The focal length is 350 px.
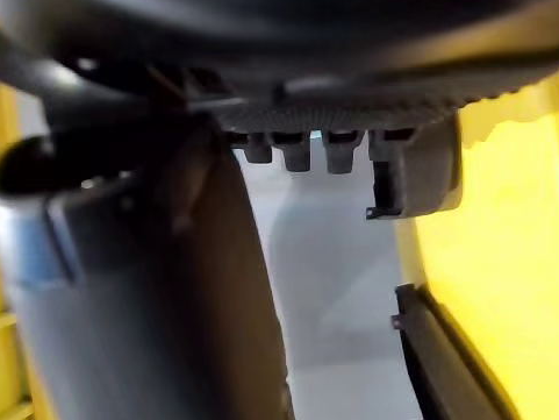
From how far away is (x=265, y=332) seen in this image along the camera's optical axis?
0.257ft

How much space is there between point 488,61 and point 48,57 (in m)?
0.080

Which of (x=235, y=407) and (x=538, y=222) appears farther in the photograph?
(x=538, y=222)

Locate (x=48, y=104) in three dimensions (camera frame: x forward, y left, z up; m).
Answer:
(0.064, 0.042, 0.019)

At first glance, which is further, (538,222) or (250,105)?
(538,222)

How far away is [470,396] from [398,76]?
0.567 feet

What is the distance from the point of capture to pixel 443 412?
0.172 m

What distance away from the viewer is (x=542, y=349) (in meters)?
0.144

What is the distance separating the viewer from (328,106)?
7.6 cm

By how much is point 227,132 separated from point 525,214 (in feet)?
0.325

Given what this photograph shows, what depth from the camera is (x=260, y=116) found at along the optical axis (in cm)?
8.2

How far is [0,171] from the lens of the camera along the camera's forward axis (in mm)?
53

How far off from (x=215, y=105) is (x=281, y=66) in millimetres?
16

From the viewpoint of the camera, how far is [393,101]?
7.3 centimetres

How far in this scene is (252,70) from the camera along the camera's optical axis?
63 mm

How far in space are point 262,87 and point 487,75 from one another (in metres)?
0.044

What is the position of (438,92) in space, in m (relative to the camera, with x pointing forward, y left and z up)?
(0.071, -0.033, 0.024)

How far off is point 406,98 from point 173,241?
5.5 centimetres

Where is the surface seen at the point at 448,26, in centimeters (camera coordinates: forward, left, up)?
(5.8, -2.8, 3.1)

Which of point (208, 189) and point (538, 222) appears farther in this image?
point (538, 222)

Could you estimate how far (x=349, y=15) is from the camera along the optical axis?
0.057m
